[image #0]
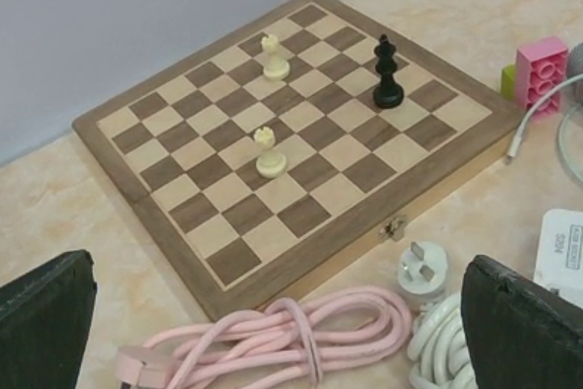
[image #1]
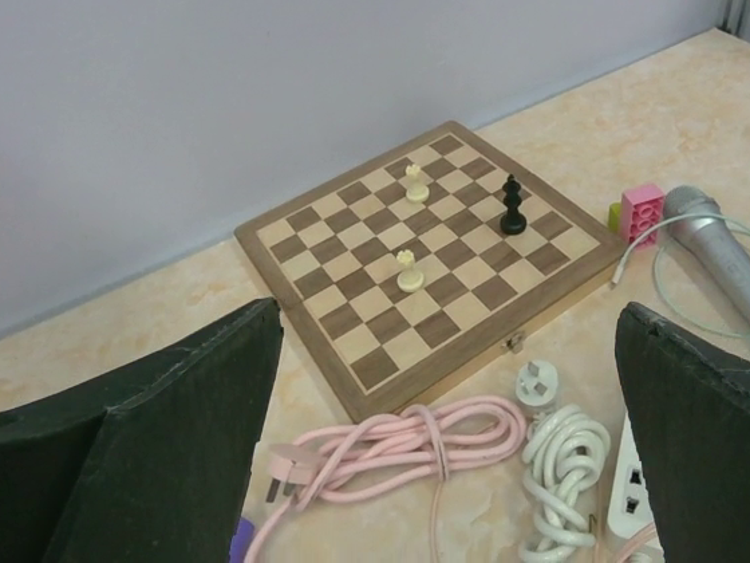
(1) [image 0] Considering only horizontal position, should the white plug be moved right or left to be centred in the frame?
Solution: left
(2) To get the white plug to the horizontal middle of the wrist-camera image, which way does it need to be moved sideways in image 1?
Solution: left
